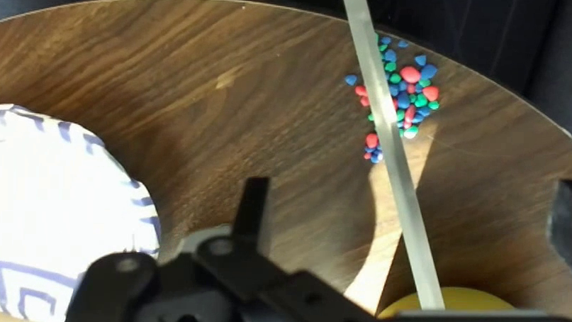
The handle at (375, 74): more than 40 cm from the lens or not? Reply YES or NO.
NO
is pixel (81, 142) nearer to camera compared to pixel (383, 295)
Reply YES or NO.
YES
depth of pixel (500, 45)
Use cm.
124.1 cm
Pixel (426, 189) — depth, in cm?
32.8 cm
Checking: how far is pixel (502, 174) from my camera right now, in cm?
31.7 cm
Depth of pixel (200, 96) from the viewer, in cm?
32.0 cm
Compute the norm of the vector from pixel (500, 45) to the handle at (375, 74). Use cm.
110.0 cm
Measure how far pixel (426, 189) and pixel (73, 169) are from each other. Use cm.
21.9 cm
